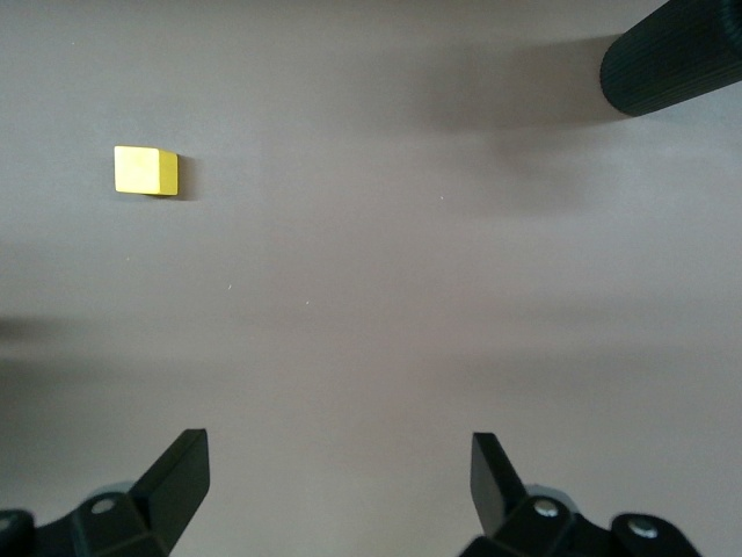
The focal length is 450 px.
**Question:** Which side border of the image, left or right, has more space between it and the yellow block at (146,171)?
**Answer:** Right

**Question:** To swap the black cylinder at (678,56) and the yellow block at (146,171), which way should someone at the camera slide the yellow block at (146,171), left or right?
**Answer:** Right

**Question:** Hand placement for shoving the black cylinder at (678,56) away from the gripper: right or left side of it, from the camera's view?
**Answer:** Left

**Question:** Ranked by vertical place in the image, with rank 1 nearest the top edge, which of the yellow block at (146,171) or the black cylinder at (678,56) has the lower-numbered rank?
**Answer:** The black cylinder

